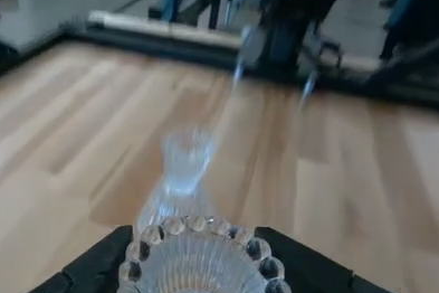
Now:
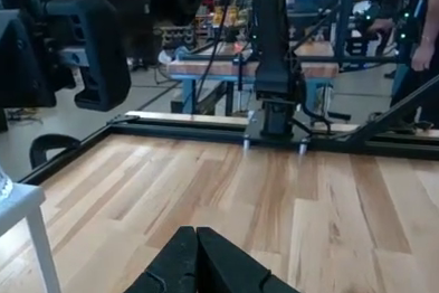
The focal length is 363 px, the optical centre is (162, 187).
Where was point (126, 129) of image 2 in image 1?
[85, 37]
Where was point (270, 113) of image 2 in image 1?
[275, 34]
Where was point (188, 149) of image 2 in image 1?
[164, 71]
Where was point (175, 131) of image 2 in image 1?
[149, 45]
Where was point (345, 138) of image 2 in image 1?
[364, 77]
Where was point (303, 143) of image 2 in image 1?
[310, 79]
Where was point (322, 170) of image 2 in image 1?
[332, 118]
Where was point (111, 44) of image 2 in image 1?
moved
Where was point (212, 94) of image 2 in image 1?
[197, 3]
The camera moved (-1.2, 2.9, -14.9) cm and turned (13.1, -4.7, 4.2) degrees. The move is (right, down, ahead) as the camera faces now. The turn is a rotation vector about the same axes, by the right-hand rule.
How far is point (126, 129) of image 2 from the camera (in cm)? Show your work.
Same point in image 1: (85, 37)
Lens distortion: small
With the camera's turn undone = (85, 37) rotated by (-13.1, 4.7, -4.2) degrees = (112, 133)
Shift in x = 112 - 126 = -14 px
Pixels from centre = 112 - 162 = -50 px
Depth = (focal length * move right - pixels from centre * move ahead) / shift = (363 * (-1.2) - (-50) * (-14.9)) / (-14) = (-435.6 - 745) / (-14) = -1180.6 / (-14) = 84.3 cm
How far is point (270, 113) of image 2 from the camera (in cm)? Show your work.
Same point in image 1: (275, 34)
Lens distortion: small
With the camera's turn undone = (275, 34) rotated by (-13.1, 4.7, -4.2) degrees = (291, 113)
Shift in x = 291 - 270 = 21 px
Pixels from centre = 291 - 162 = 129 px
Depth = (focal length * move right - pixels from centre * move ahead) / shift = (363 * (-1.2) - 129 * (-14.9)) / 21 = (-435.6 - (-1922.1)) / 21 = 1486.5 / 21 = 70.8 cm
